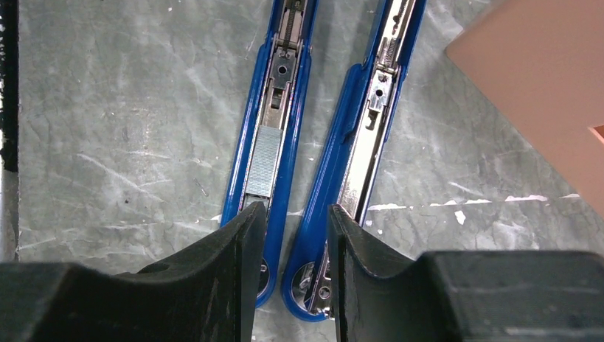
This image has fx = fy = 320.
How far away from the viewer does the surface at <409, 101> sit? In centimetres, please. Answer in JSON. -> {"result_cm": 20}
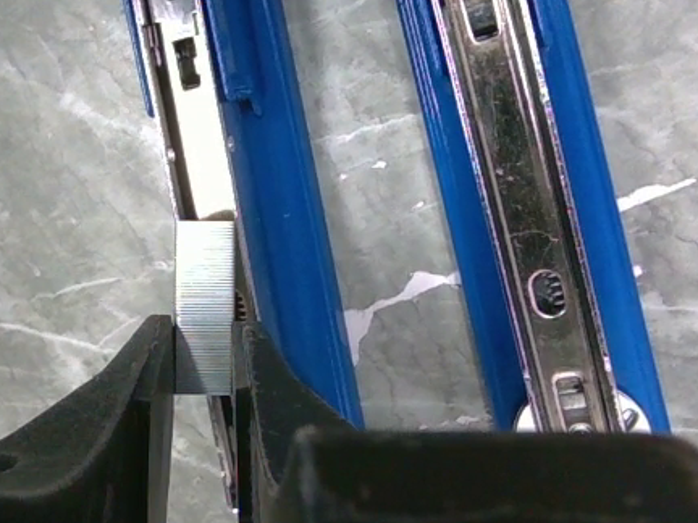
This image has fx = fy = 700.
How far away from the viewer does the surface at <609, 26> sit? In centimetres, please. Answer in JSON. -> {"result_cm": 15}
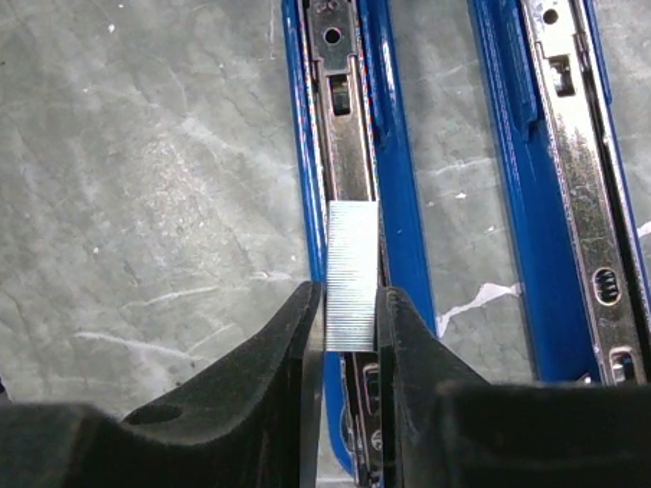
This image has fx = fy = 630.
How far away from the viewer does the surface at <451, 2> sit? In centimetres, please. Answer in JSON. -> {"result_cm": 18}
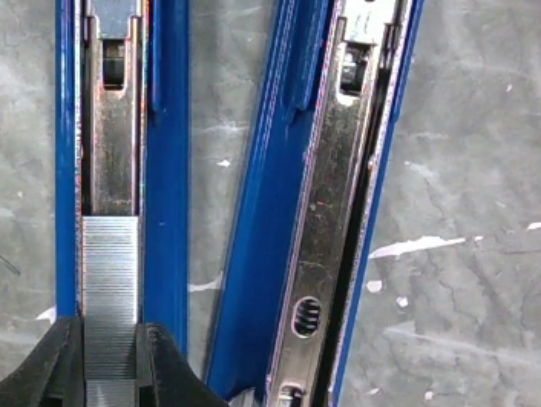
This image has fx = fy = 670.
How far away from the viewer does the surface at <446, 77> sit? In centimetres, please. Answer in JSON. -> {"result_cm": 18}
